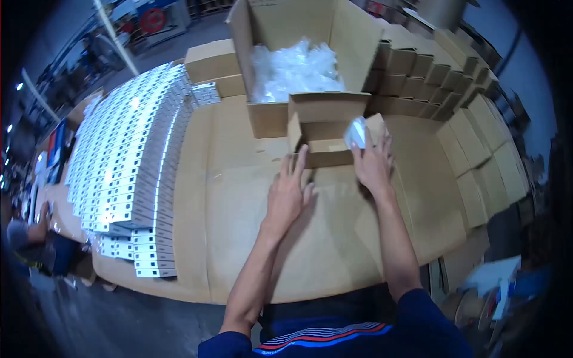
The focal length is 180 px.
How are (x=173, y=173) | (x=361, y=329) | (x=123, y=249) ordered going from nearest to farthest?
(x=361, y=329) < (x=123, y=249) < (x=173, y=173)

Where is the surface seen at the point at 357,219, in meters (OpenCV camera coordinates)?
(0.204, 0.109, 0.461)

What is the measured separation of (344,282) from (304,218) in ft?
0.653

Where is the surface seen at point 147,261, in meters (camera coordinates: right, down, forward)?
(-0.335, 0.205, 0.333)

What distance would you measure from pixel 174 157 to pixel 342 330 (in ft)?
2.130

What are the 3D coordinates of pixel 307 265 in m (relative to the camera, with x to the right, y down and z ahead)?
(0.061, 0.213, 0.415)

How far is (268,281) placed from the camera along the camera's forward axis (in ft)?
1.113

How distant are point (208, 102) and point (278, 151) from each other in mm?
342

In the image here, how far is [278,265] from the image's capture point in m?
0.419

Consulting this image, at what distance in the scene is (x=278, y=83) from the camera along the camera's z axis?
0.463m

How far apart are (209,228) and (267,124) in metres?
0.322

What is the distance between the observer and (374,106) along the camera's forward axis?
53.0cm

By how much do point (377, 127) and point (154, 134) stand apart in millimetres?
594

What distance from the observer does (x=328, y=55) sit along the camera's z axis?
0.510m

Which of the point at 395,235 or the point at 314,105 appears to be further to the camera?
the point at 314,105

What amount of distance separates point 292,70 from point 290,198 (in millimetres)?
404

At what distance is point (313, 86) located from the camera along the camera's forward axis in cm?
50.6

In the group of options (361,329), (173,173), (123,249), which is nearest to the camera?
(361,329)

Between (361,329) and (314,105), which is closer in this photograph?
(361,329)

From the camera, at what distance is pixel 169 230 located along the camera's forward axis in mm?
442

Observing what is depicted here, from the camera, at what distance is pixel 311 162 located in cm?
52.4

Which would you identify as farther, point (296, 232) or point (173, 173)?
point (173, 173)

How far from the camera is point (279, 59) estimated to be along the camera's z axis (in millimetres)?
493
